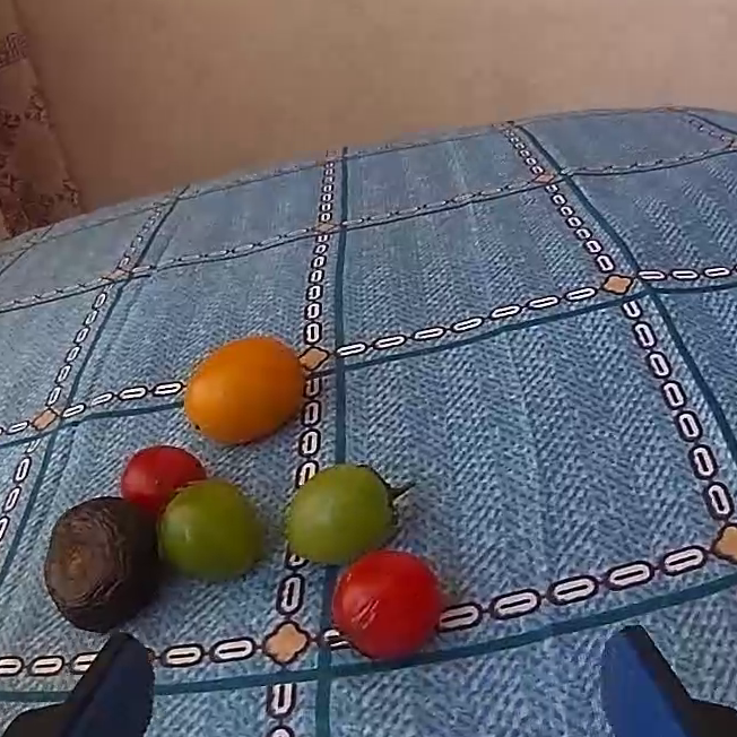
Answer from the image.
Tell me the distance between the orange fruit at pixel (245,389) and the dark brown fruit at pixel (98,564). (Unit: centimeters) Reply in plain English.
A string stretched from the orange fruit at pixel (245,389) to the dark brown fruit at pixel (98,564) would measure 7.8cm.
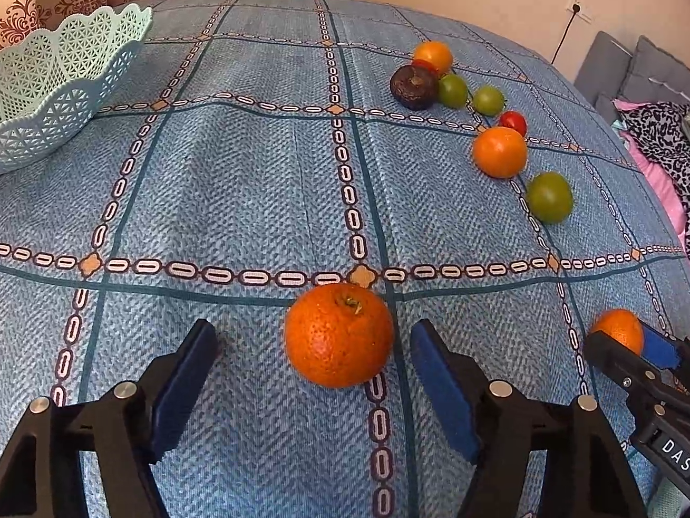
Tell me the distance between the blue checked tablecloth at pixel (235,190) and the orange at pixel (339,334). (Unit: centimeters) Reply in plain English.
A string stretched from the blue checked tablecloth to the orange would measure 9.8cm.
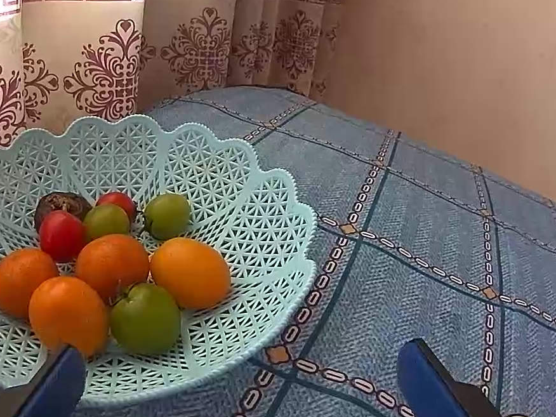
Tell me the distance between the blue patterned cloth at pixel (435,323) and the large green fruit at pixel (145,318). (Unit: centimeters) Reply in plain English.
A string stretched from the blue patterned cloth to the large green fruit would measure 18.1cm.
